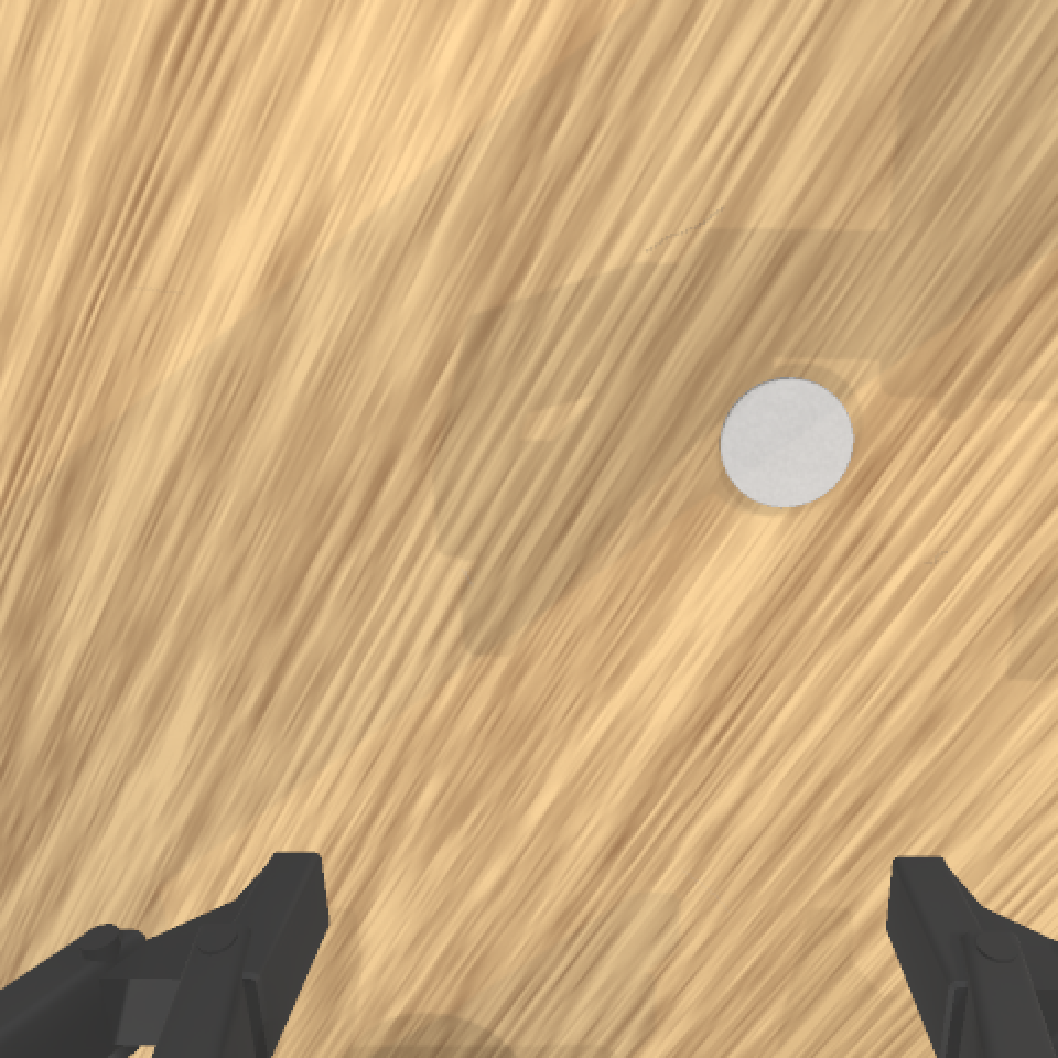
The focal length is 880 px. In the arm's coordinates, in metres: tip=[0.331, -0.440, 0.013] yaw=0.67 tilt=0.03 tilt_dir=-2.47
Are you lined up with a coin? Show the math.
Coin: at (785, 441)
Spot straight below the gripper: (612, 783)
Offset right in the image ≈ 0.026 m
Offset up in the image ≈ 0.062 m
Image right, in the arm's axes = (cos(yaw), sin(yaw)) = (cos(0.67), sin(0.67)) = (0.784, 0.621)
Image up, in the arm's axes = (-sin(yaw), cos(yaw)) = (-0.621, 0.784)
Move = offset right · image right + offset up · image up = 0.026 · (0.784, 0.621) + 0.062 · (-0.621, 0.784) = (-0.018, 0.065) m
Goal = tip + move = (0.331, -0.440) + (-0.018, 0.065) = (0.313, -0.375) m
Distance to move = √((-0.018)² + 0.065²) = 0.067 m
Lined up (within 0.02 m)? 0.067 ≥ 0.02, so no
